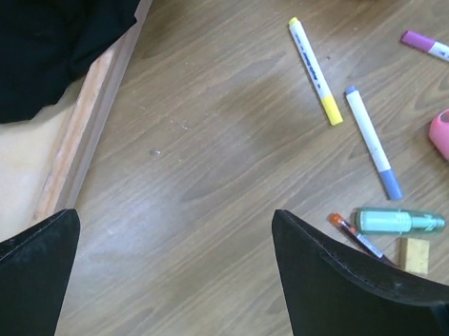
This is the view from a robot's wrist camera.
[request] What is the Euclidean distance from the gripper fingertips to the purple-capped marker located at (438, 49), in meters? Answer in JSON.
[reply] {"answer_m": 0.390}
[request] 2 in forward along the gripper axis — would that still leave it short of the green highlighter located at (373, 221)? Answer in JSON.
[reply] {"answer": true}
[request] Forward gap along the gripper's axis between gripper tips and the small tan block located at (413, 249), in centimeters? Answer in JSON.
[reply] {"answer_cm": 8.9}
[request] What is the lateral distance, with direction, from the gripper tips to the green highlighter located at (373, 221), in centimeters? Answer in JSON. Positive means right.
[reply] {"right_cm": 18.2}
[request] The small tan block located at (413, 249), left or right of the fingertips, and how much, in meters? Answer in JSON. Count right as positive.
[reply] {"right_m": 0.221}
